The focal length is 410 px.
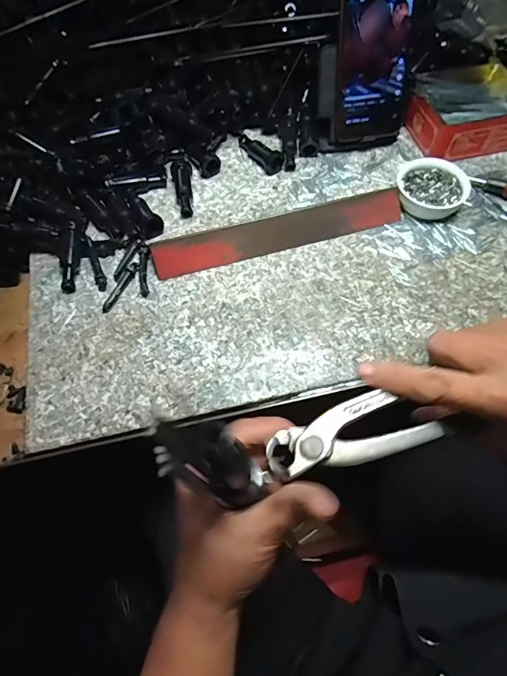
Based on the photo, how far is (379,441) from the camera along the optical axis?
0.766ft

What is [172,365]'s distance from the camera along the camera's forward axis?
1.193 ft

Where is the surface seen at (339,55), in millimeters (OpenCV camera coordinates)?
(90, -296, 434)

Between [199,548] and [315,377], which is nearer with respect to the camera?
[199,548]

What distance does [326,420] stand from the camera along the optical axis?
0.757 feet

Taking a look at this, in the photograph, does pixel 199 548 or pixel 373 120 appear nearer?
pixel 199 548

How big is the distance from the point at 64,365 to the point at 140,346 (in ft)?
0.222

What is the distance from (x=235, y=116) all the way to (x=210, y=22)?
0.367 feet

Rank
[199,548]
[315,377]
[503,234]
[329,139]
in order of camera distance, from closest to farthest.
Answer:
[199,548], [315,377], [503,234], [329,139]

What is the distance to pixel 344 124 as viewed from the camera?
472 millimetres

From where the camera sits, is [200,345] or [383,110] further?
[383,110]

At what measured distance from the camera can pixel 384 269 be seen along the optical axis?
0.413 meters

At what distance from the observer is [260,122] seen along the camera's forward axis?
51.0 centimetres

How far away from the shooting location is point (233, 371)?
0.361 meters

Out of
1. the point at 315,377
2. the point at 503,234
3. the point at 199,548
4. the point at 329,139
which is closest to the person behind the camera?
the point at 199,548

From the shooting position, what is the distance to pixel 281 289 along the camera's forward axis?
1.318ft

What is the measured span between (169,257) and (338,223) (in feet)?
0.583

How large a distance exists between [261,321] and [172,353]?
86mm

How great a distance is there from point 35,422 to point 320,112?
0.439 meters

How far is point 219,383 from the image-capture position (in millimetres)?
355

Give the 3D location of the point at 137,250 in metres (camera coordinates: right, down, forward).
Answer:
(-0.117, -0.089, 0.420)

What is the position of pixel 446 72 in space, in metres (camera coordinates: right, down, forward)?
(0.238, -0.327, 0.510)

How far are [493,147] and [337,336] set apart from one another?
325 mm
